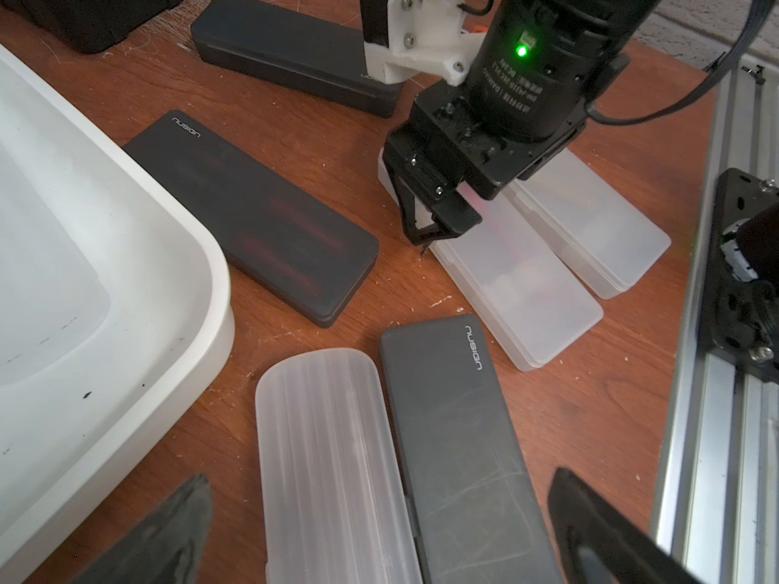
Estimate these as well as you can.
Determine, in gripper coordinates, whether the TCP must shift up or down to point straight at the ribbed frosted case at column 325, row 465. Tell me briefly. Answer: It's down in the gripper's frame.
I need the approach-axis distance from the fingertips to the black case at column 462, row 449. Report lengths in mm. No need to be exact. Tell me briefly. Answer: About 73 millimeters.
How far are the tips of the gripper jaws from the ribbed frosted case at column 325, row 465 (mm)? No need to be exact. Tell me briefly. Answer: That's about 114 millimeters.
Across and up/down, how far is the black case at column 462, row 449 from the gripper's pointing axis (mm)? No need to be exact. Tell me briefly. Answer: It's 45 millimeters to the right and 78 millimeters down.
